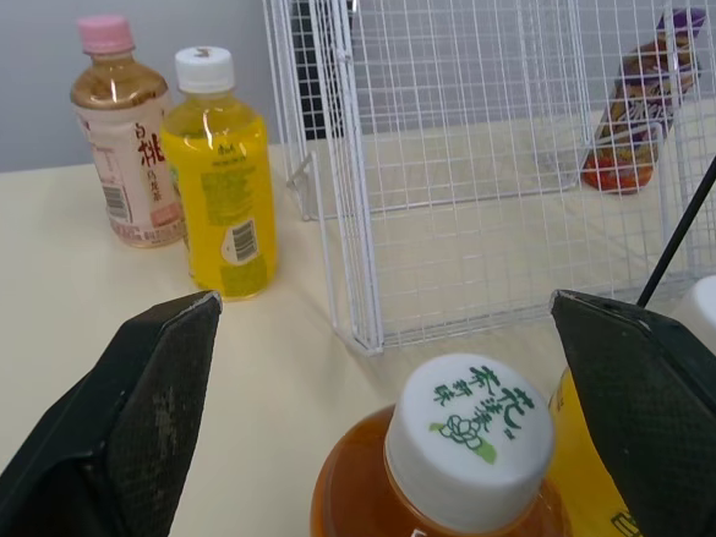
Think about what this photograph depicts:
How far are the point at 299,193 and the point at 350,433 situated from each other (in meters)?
0.319

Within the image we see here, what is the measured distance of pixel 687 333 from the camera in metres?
0.073

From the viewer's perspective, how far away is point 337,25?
0.716 ft

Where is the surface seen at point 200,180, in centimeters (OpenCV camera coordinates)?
(-8.9, -5.0, 26.6)

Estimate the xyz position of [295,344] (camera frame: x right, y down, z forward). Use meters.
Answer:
(-0.039, 0.048, 0.303)

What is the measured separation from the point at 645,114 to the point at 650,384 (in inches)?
16.49

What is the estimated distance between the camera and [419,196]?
44.1 centimetres

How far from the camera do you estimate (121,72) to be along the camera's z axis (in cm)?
30.1

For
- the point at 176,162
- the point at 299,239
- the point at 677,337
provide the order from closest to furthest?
the point at 677,337
the point at 176,162
the point at 299,239

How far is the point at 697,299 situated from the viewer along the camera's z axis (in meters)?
0.115

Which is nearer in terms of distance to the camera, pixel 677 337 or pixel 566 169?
pixel 677 337

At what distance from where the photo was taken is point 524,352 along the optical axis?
0.992 ft

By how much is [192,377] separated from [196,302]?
0.013 meters

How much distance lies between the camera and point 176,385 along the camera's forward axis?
0.241 ft

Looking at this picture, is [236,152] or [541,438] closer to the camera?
[541,438]

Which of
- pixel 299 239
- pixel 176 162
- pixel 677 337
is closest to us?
pixel 677 337

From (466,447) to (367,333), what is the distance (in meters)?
0.164

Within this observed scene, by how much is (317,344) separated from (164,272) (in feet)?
0.436

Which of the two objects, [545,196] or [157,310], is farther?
[545,196]

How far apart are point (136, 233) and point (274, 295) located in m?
0.120

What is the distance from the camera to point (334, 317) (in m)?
0.319

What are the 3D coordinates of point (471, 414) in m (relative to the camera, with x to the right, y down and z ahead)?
(0.021, 0.027, 0.089)

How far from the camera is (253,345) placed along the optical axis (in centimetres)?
30.1
